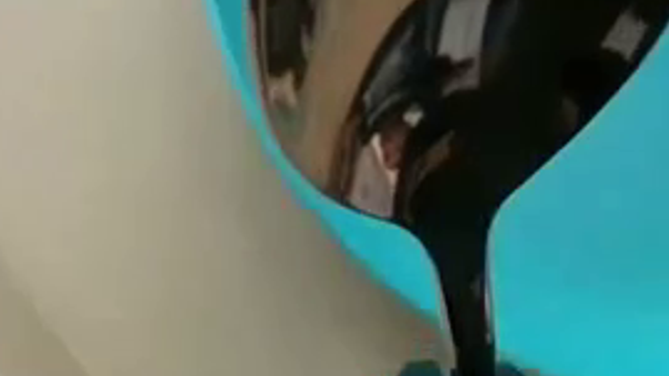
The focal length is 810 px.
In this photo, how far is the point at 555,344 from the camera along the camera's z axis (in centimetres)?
20.0

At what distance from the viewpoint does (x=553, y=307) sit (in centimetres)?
20.6

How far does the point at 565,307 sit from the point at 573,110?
0.426 ft

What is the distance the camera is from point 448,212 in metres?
0.094

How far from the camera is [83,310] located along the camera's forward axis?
22.1 centimetres

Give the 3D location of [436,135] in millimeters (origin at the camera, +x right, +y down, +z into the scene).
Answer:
(12, -6, 91)

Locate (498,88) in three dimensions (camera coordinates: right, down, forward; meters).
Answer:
(0.018, -0.011, 0.087)

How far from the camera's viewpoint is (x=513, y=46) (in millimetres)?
86

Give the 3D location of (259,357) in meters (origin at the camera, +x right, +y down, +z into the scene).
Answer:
(-0.020, 0.046, 0.217)

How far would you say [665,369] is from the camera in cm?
19.9

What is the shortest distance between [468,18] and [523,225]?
13.6cm

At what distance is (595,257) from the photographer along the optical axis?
0.694ft

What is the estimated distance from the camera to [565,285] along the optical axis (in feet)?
0.687

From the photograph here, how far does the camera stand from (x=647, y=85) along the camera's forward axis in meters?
0.224

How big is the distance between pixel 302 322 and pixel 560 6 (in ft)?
0.492

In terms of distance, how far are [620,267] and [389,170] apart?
5.50 inches
